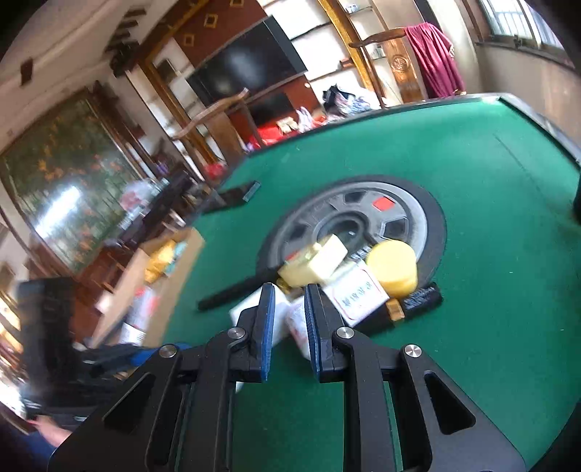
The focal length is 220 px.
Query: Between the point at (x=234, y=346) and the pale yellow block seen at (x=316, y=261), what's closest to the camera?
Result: Should be the point at (x=234, y=346).
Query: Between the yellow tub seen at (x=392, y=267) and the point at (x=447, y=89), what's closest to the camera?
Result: Should be the yellow tub seen at (x=392, y=267).
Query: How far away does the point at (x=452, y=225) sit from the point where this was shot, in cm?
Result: Somewhere near 17.9cm.
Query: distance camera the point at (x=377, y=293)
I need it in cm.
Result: Approximately 13.8cm.
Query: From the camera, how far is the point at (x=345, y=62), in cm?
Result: Depth: 151.5cm.
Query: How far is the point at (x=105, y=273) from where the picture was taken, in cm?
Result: Approximately 210.4cm.
